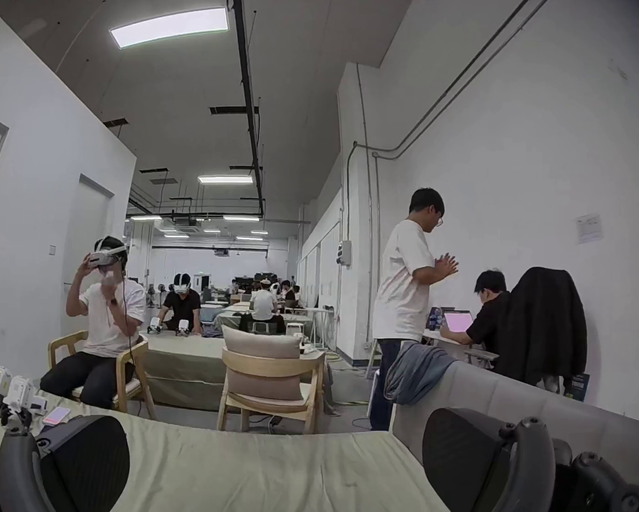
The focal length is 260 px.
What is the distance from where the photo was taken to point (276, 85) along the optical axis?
480.6cm

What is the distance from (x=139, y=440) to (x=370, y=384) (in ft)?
8.679

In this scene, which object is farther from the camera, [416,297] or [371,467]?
[416,297]

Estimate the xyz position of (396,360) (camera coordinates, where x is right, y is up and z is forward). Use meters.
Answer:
(0.293, -0.371, 0.889)

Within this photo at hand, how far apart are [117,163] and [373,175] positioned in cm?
378.3

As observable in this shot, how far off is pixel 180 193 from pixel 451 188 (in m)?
8.151

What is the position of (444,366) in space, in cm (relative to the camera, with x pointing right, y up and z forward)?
(38.7, -31.3, 68.8)

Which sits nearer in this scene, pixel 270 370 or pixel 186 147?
pixel 270 370

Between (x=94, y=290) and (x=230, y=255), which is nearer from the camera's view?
(x=94, y=290)

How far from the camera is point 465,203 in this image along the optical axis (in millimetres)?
2396

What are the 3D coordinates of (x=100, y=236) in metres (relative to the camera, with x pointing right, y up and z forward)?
(-2.847, 0.352, 2.632)

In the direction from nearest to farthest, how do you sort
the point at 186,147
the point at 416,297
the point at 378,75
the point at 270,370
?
the point at 270,370 < the point at 416,297 < the point at 378,75 < the point at 186,147

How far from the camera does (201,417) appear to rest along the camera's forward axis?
5.179 feet

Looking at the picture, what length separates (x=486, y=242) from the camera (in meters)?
2.092

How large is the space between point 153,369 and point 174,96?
5745 mm

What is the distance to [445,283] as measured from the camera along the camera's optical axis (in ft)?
8.747

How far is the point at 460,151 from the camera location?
2438 mm

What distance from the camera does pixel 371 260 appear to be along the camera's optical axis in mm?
3724

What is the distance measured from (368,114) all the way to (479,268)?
10.535 ft

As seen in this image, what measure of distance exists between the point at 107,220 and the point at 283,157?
596.7 cm

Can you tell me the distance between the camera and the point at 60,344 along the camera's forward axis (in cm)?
90.0

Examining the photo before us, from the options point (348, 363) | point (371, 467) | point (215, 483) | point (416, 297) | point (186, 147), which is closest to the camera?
point (215, 483)

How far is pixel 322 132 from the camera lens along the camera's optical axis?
6.612 meters
